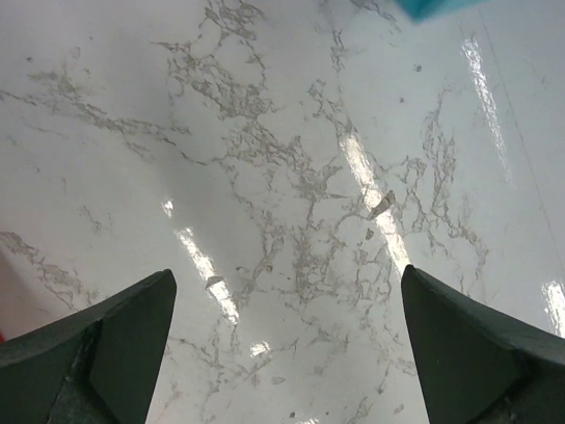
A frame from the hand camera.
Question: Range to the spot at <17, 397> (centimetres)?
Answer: approximately 6 cm

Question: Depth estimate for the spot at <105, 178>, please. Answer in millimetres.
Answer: approximately 253 mm

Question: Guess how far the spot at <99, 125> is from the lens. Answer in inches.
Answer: approximately 10 in

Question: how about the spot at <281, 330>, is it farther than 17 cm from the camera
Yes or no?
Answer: yes

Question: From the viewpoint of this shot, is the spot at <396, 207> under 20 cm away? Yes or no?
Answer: no

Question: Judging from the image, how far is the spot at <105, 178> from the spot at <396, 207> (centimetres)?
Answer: approximately 19 cm

